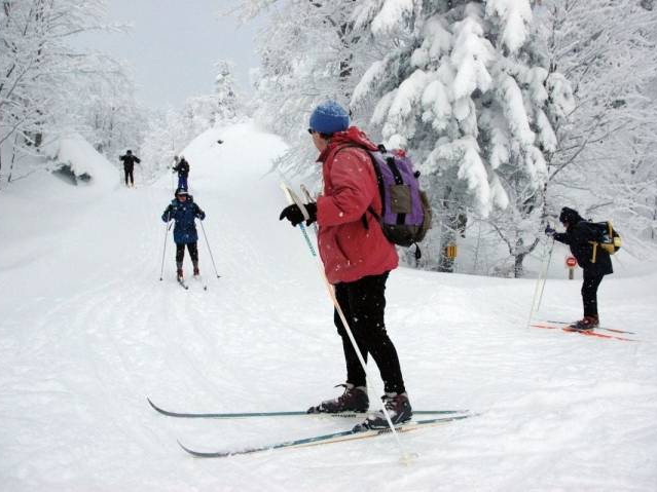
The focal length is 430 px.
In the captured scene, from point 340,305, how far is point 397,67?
9259 millimetres

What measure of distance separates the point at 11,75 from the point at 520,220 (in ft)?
54.2

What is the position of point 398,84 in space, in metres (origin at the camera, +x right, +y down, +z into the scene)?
(1.82, -4.20, 11.20)

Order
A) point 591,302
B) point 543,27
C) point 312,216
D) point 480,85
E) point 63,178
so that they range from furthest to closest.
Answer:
point 63,178
point 543,27
point 480,85
point 591,302
point 312,216

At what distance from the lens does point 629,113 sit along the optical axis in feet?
37.6

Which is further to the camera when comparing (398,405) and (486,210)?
(486,210)

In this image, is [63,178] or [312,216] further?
[63,178]

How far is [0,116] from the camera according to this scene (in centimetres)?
1456

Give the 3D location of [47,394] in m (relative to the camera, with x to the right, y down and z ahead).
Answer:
(-2.42, 1.29, 3.69)

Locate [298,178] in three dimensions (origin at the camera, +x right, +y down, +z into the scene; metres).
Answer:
(-1.34, -3.04, 19.22)

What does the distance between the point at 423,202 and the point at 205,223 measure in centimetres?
1548

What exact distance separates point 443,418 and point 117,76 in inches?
892

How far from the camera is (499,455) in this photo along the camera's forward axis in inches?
101

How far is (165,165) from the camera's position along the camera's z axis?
202ft

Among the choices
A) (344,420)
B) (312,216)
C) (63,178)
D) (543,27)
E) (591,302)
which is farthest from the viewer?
(63,178)

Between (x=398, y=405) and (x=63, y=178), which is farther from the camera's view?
(x=63, y=178)

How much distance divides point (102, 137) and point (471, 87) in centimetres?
4341

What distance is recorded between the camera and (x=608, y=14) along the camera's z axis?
11.3 metres

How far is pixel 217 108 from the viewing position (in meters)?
61.3

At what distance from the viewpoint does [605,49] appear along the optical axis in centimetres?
1167

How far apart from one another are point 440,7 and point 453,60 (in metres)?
2.51

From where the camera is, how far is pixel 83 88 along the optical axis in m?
20.8

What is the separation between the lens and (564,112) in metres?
10.5
